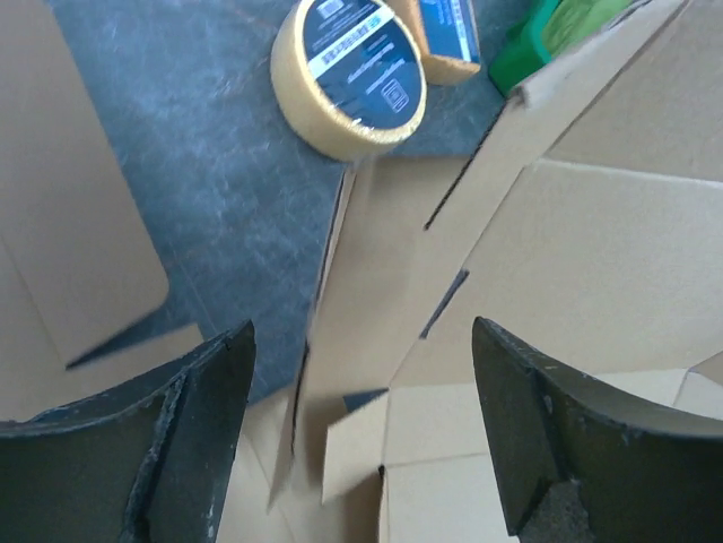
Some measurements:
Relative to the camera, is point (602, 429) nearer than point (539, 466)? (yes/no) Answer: Yes.
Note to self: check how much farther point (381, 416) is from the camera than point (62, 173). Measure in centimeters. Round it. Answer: 8
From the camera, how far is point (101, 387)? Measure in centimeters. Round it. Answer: 21
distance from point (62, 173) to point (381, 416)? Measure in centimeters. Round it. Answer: 22
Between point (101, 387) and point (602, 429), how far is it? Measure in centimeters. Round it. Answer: 22
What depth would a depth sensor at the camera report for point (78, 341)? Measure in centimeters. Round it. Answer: 21
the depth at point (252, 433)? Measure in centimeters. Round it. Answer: 26
